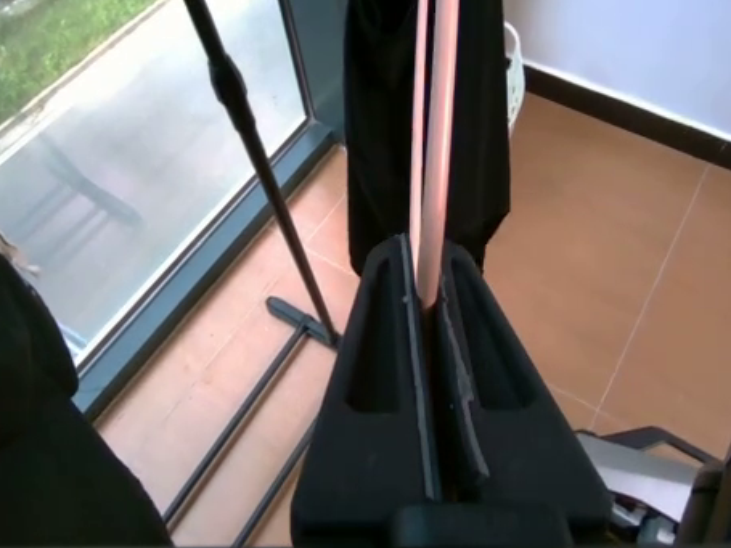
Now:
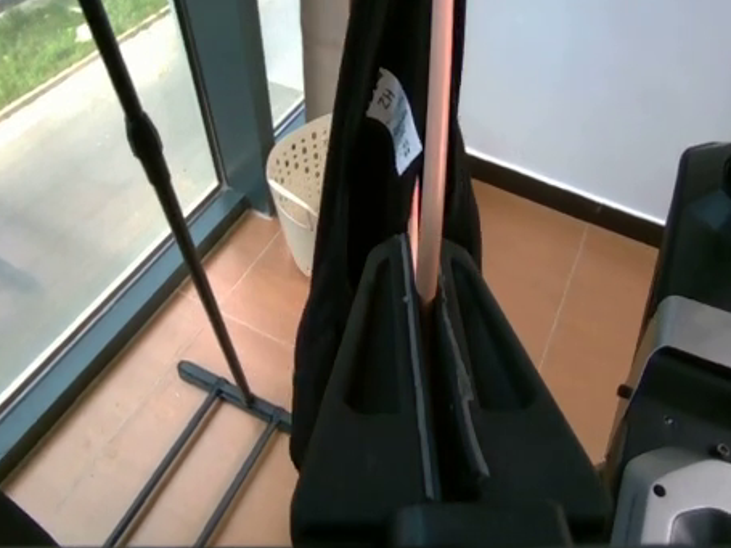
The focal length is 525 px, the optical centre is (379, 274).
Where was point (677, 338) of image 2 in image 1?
out of view
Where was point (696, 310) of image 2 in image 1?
out of view
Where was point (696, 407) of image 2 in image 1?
out of view
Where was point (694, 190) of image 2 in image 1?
out of view
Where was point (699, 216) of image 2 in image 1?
out of view
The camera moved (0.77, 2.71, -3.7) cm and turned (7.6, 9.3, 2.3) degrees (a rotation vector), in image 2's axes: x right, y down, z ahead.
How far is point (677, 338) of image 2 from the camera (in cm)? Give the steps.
Match in image 1: out of view, so can't triangulate
Depth by eye: about 39.9 cm
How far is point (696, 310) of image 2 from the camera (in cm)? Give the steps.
Match in image 1: out of view, so can't triangulate
Depth by eye: about 41.1 cm
